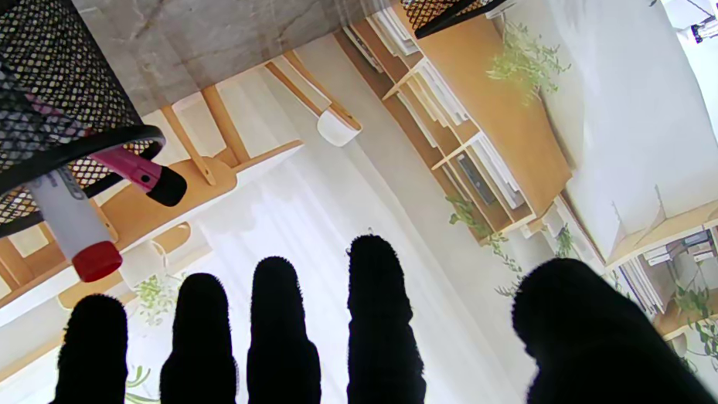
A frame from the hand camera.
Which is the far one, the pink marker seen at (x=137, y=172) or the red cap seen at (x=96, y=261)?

The pink marker.

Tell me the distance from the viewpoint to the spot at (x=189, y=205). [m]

0.429 metres.

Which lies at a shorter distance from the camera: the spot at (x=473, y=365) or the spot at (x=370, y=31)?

The spot at (x=473, y=365).

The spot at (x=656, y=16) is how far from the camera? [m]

0.882 metres.

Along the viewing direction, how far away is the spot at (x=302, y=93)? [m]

0.528 metres.

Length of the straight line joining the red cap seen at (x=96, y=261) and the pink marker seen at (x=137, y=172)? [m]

0.069 metres.

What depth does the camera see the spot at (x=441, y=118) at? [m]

0.594 metres.

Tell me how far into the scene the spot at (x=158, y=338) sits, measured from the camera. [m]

0.385 metres.

